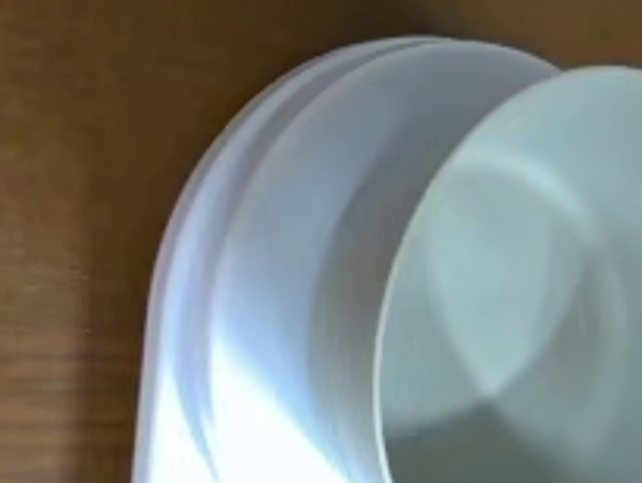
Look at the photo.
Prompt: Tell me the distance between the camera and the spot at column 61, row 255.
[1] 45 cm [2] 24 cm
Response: [2]

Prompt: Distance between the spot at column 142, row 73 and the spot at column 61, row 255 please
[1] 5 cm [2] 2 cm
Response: [1]

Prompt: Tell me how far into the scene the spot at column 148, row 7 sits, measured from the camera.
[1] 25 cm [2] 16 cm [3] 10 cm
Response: [1]

